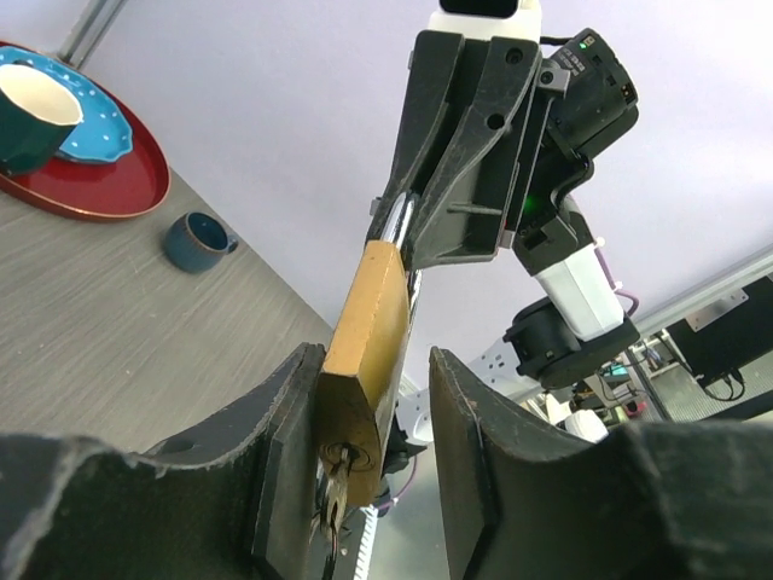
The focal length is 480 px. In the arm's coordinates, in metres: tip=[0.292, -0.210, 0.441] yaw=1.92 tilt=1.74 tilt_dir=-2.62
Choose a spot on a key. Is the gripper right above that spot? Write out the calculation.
Key: at (330, 483)
Going straight down, the gripper lands at: (377, 350)
Offset right in the image ≈ 0.013 m (measured in the arm's xy plane; from this camera angle, the point appears left of the landing spot)
Offset up in the image ≈ -0.026 m
Image right, in the arm's axes = (cos(yaw), sin(yaw)) = (cos(1.92), sin(1.92)) = (-0.342, 0.940)
Image up, in the arm's axes = (-sin(yaw), cos(yaw)) = (-0.940, -0.342)
Move = offset right * image right + offset up * image up = 0.013 * (-0.342, 0.940) + (-0.026) * (-0.940, -0.342) = (0.020, 0.021) m
Target = tip + move = (0.292, -0.210) + (0.020, 0.021) = (0.312, -0.189) m
Length of the move = sqrt(0.020^2 + 0.021^2) = 0.029 m
Lined up (within 0.02 m)? 0.029 >= 0.02, so no
